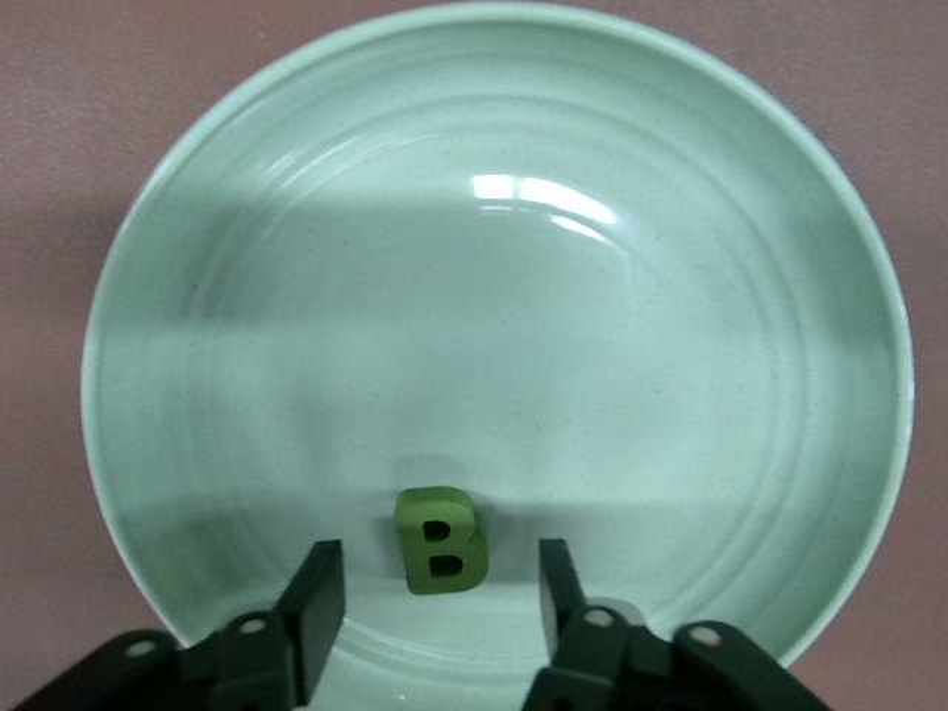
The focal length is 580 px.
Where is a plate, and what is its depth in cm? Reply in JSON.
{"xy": [489, 267], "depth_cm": 14.8}
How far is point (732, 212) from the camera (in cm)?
13.9
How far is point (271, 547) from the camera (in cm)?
16.7
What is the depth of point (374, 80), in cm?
12.5
